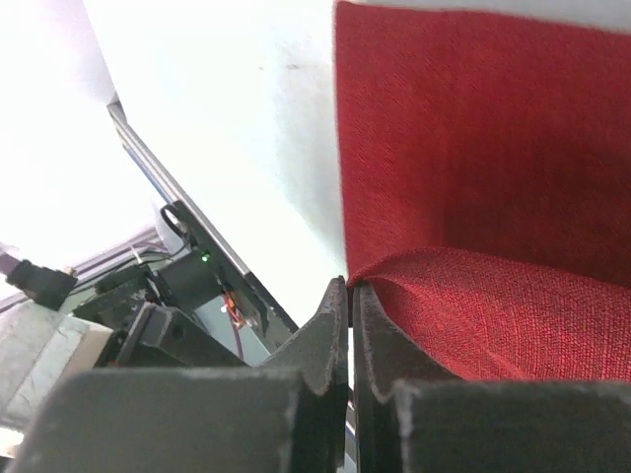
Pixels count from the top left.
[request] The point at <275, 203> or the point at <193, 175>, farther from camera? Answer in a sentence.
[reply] From the camera's viewpoint, the farther of the point at <275, 203> and the point at <193, 175> is the point at <193, 175>.
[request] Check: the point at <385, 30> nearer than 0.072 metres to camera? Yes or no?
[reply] no
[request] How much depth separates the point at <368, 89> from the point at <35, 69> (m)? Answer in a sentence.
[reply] Seen from the camera, the point at <35, 69> lies further off than the point at <368, 89> by about 0.404 metres.
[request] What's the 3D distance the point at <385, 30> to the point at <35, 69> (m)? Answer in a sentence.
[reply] The vector from the point at <385, 30> to the point at <35, 69> has a length of 0.578 metres.
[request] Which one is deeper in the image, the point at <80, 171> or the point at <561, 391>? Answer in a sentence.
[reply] Looking at the point at <561, 391> and the point at <80, 171>, the one further back is the point at <80, 171>.
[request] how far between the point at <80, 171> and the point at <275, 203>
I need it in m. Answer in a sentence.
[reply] The distance separating the point at <80, 171> and the point at <275, 203> is roughly 0.512 metres.
